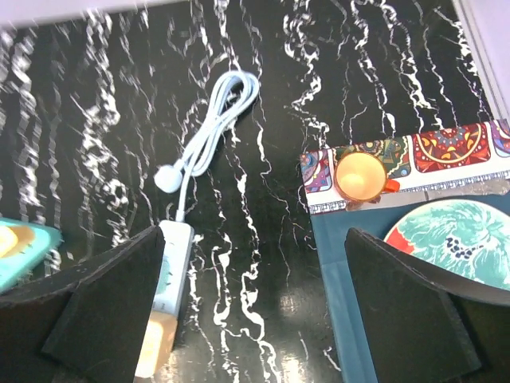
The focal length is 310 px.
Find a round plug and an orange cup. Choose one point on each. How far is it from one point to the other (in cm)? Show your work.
Round plug: pixel (169, 177), depth ≈ 43.3 cm
Orange cup: pixel (358, 177), depth ≈ 39.0 cm
Difference in the image plane ≈ 24.9 cm
Depth difference = 43.3 − 39.0 = 4.3 cm
Total distance = √(difference in the image plane² + depth difference²) = √(24.9² + 4.3²) = 25.3 cm
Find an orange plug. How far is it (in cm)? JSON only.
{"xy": [151, 347], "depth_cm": 33.0}
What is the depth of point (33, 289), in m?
0.078
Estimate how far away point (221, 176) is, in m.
0.459
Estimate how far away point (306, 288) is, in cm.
41.8
